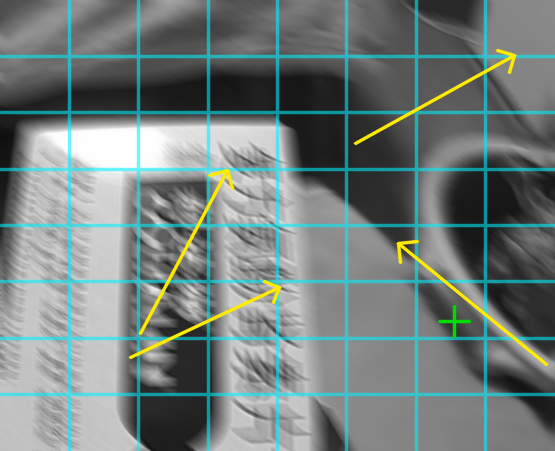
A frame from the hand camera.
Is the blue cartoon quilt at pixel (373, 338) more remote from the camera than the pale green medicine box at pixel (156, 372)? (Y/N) Y.
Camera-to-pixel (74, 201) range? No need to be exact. ~12 centimeters.
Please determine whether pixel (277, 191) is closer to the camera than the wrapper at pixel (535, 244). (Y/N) Y.
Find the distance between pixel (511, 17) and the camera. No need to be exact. ~100 centimeters.
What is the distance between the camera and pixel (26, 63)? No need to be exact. ~43 centimeters.
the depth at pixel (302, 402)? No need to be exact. ~10 centimeters.
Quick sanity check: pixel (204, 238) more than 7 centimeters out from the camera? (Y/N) Y.
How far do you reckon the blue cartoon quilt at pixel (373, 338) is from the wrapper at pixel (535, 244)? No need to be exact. ~16 centimeters.
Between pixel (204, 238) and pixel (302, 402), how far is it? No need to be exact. ~4 centimeters.
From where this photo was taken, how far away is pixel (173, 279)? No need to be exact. ~11 centimeters.
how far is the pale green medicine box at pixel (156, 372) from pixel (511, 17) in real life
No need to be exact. ~116 centimeters.
